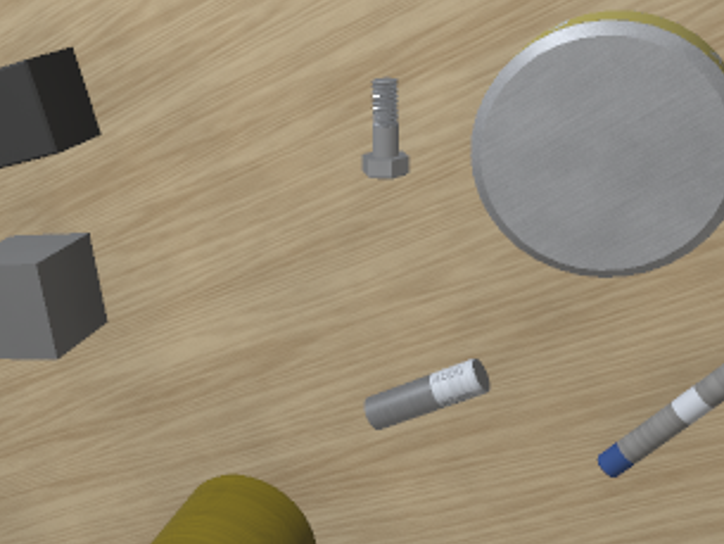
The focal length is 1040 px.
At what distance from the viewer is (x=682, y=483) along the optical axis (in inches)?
16.29

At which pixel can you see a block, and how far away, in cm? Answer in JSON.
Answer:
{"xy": [20, 112], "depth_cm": 40.0}

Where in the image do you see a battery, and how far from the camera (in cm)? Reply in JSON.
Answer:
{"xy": [428, 395], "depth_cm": 41.6}

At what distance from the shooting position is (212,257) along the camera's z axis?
1.443 feet

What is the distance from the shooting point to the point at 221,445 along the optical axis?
18.55 inches

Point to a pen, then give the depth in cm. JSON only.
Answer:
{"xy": [718, 386], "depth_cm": 38.7}

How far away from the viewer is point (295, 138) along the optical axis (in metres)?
0.411

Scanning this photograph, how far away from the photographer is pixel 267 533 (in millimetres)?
444

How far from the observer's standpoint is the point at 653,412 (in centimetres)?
40.7

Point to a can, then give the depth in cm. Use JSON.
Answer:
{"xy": [611, 143], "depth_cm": 34.4}

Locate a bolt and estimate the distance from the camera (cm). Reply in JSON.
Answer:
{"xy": [385, 134], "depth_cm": 38.7}
